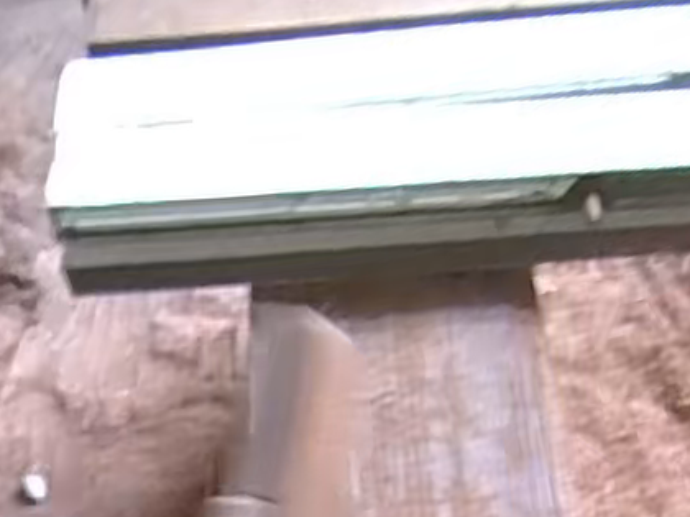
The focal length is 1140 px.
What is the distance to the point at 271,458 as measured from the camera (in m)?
0.473

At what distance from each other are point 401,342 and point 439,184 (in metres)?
0.109

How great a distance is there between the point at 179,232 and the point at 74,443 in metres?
0.849

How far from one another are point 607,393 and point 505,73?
698 millimetres

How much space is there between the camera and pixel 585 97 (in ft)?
2.720

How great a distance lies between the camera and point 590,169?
75.9 centimetres

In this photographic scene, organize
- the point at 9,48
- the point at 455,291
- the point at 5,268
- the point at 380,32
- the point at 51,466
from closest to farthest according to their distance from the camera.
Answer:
the point at 455,291 < the point at 380,32 < the point at 51,466 < the point at 5,268 < the point at 9,48

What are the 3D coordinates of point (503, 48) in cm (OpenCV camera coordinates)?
(12.2, -16.2, 87.6)

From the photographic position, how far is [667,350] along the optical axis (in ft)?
4.778

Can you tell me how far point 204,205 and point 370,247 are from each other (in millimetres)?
115

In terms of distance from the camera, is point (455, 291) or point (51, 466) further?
point (51, 466)

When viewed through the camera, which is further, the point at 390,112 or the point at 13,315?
the point at 13,315

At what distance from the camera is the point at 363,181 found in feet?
2.569

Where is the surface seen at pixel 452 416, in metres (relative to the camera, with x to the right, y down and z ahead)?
(0.069, 0.101, 0.725)

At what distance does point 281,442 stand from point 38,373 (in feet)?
3.947

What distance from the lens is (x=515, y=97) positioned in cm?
83.9

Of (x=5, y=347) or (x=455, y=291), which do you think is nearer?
(x=455, y=291)

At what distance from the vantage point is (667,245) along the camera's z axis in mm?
809

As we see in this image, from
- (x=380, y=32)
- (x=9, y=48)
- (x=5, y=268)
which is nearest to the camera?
(x=380, y=32)

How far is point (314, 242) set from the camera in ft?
2.545

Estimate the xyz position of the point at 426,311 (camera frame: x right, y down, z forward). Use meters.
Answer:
(0.056, 0.036, 0.776)

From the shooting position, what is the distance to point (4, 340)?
5.391 ft

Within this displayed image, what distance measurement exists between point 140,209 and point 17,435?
2.875 feet
